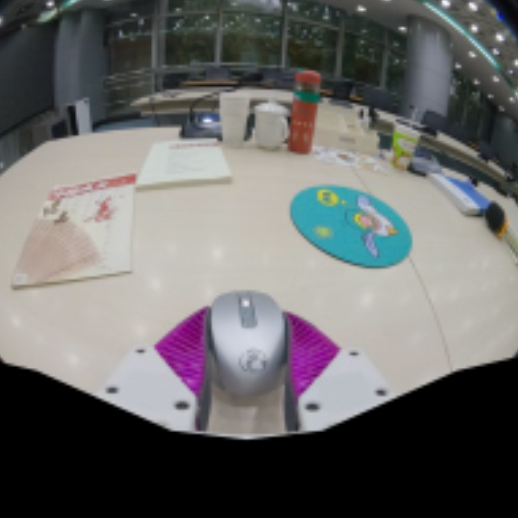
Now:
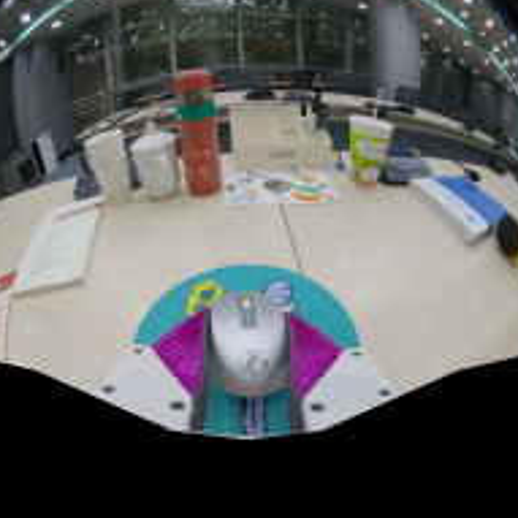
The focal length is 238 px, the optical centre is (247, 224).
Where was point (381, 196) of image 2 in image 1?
[409, 177]
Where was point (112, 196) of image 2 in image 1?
[231, 139]
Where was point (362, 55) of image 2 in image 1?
[394, 75]
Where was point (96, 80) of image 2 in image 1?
[135, 58]
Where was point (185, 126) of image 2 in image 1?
[298, 104]
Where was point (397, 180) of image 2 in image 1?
[419, 171]
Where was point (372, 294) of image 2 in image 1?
[410, 213]
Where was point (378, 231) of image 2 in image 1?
[409, 191]
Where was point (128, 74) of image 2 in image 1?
[168, 58]
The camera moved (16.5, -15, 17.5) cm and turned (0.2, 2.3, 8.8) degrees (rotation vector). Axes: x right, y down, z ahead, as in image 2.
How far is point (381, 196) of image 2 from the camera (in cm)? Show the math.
In image 1: (409, 177)
Lens distortion: too large to triangulate
Depth by eye ≈ 40.9 cm
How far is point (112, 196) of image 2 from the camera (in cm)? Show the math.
In image 1: (231, 139)
Lens distortion: too large to triangulate
Depth by eye ≈ 40.9 cm
